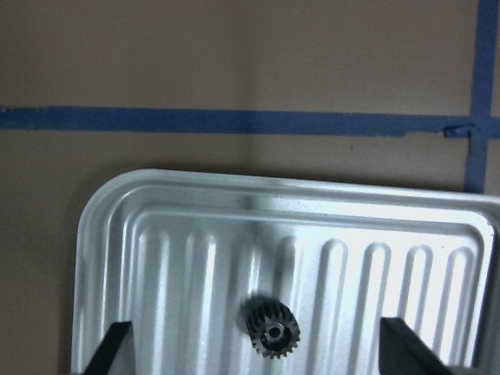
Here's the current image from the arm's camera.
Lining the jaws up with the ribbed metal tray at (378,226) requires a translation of 2.2 in to the right and 1.5 in up.
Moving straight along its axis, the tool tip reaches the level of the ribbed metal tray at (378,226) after 0.9 in.
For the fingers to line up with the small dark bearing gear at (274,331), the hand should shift 0.4 in to the right.
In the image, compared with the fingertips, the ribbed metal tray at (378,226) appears higher.
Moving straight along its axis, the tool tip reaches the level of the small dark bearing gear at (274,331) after 0.5 in.
